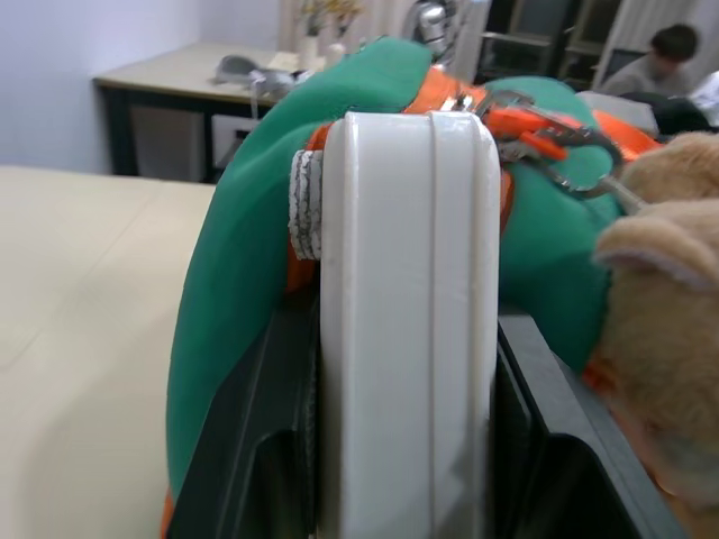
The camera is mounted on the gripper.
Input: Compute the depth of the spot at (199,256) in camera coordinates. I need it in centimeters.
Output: I'd estimate 9.6 centimeters.
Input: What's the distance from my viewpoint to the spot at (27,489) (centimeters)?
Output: That's 27.6 centimeters.
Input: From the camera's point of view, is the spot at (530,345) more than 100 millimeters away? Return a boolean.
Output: False
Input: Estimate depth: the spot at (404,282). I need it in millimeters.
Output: I'd say 66 millimeters.
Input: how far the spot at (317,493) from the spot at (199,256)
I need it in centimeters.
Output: Straight line: 5.5 centimeters.
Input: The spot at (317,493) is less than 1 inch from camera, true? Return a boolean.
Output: False
